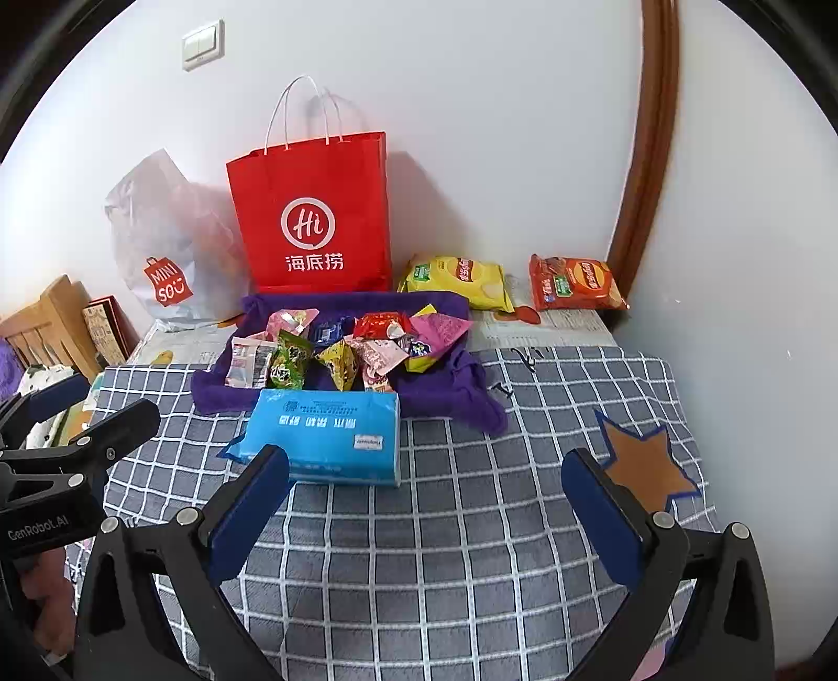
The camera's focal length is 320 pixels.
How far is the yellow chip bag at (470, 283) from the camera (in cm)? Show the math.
Real span ~ 17.2 cm
Edges: (406, 273), (506, 289)
Span in pixels = sqrt((506 - 406)**2 + (289 - 273)**2) = 101 px
Distance = focal length * real span / span in pixels = 320 * 17.2 / 101 = 54.5 cm
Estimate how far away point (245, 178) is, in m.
0.353
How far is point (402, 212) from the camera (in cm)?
52.8
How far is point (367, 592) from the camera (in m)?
0.225
